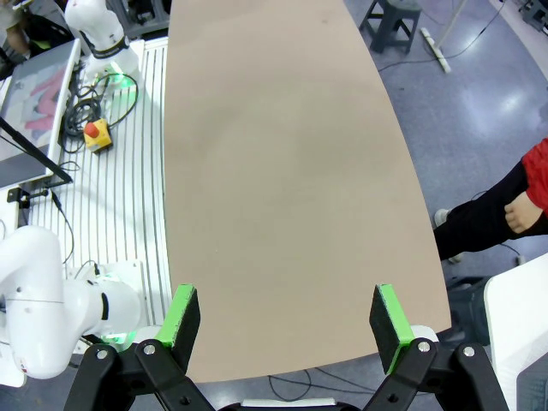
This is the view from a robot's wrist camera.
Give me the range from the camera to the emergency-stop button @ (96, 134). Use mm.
Approx. 781 mm.
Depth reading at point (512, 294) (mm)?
Approx. 633 mm.
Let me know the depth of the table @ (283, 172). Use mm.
Approx. 695 mm.
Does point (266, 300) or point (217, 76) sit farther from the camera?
Point (217, 76).
